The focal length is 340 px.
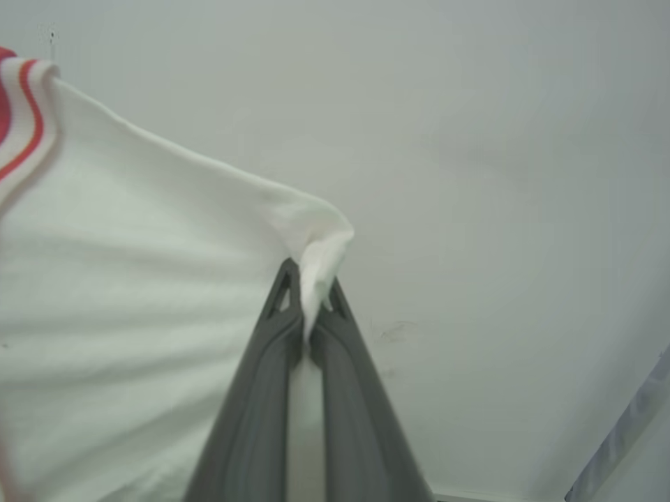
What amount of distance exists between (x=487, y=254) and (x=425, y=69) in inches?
12.76

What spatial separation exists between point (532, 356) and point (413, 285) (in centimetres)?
29.2

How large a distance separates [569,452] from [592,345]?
290mm

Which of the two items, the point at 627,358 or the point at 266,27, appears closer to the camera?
the point at 266,27

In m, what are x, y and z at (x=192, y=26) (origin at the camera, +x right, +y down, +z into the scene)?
(-0.207, -0.329, 0.472)

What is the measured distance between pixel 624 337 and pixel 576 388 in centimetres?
13.8

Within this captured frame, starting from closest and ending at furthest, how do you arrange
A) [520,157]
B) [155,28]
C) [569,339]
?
1. [155,28]
2. [520,157]
3. [569,339]

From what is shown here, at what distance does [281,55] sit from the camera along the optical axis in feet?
1.618

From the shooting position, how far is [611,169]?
576mm

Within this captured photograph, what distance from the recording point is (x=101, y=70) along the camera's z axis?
1.576ft

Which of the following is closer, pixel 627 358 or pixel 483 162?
pixel 483 162

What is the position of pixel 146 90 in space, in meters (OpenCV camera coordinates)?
(-0.290, -0.250, 0.496)

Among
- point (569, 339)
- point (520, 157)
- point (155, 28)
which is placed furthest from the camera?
point (569, 339)

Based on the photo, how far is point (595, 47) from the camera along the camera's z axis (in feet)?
1.668

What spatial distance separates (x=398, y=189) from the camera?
1.872 ft

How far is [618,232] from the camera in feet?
2.020

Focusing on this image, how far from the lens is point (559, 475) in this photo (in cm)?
81.8

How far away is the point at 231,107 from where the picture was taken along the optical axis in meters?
0.514

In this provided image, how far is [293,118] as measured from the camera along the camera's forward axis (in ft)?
1.721

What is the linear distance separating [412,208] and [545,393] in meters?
0.498

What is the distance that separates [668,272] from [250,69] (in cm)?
81.0

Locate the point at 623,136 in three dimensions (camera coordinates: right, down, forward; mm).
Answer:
(454, -181, 558)
